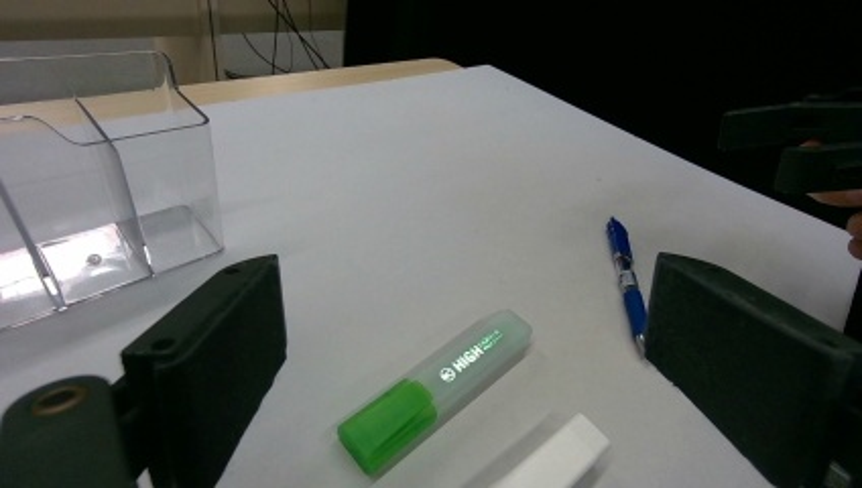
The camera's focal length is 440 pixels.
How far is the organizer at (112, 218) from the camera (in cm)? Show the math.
Real span ≈ 12.4 cm
Opposite edges: (98, 56), (112, 289)
Apparent span = √((112 - 98)² + (289 - 56)²) = 233 px
Depth = focal length · real span / apparent span = 440 · 12.4 / 233 = 23.4 cm
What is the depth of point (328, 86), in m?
0.552
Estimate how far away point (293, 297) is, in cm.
25.6
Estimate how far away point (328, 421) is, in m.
0.203
